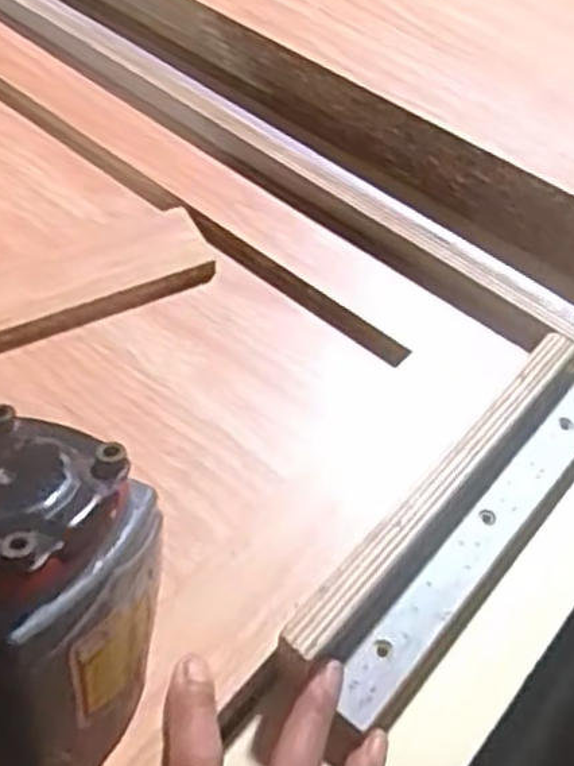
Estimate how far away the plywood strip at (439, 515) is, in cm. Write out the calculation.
Endpoints: (573, 348), (289, 666)
True size: about 21.1 cm
Size in the image = sqrt((573 - 289)^2 + (666 - 348)^2) = 426 px
Focal length: about 890 px
Distance = focal length * true size / size in the image = 890 * 21.1 / 426 = 44.1 cm
